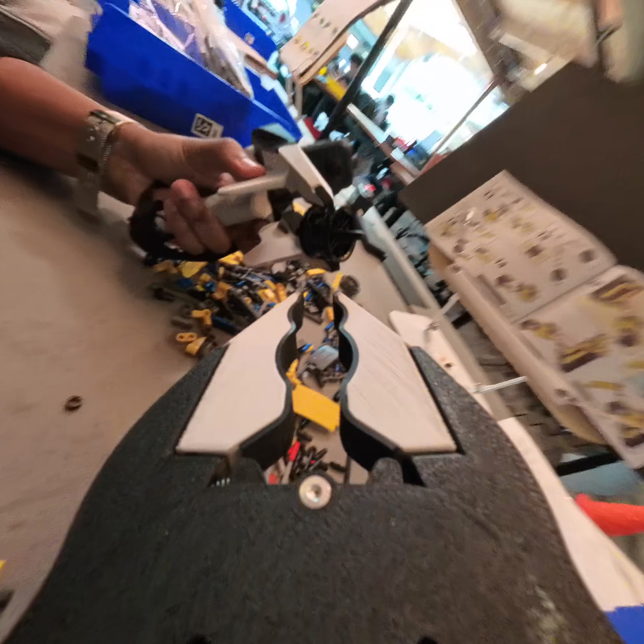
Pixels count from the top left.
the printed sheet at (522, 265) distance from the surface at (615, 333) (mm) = 118
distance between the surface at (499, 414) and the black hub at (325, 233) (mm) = 557
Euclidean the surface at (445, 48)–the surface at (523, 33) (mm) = 1175
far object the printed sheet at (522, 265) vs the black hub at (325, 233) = printed sheet
